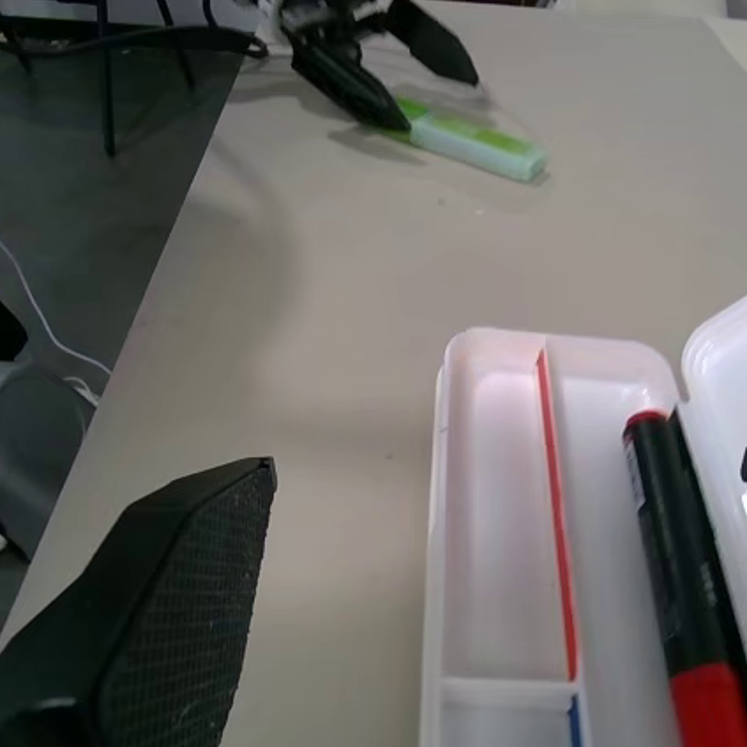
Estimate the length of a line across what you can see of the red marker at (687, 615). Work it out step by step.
Real size ≈ 1.7 cm
Endpoints: (659, 622), (716, 610)
Apparent size = sqrt((716 - 659)^2 + (622 - 610)^2) = 58 px
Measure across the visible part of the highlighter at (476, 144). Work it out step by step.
Real size ≈ 8.4 cm
Endpoints: (409, 120), (544, 168)
Apparent size = sqrt((544 - 409)^2 + (168 - 120)^2) = 143 px
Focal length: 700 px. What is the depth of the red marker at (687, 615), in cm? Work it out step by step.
Distance = focal length * real size / apparent size = 700 * 1.7 / 58 = 20.5 cm
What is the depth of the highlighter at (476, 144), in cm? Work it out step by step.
Distance = focal length * real size / apparent size = 700 * 8.4 / 143 = 41.1 cm
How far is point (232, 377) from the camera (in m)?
0.270
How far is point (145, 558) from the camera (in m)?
0.066
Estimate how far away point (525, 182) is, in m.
0.389
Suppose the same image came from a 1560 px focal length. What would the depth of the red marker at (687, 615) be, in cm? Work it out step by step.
Distance = focal length * real size / apparent size = 1560 * 1.7 / 58 = 45.7 cm
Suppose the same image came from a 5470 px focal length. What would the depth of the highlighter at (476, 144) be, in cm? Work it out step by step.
Distance = focal length * real size / apparent size = 5470 * 8.4 / 143 = 321.3 cm
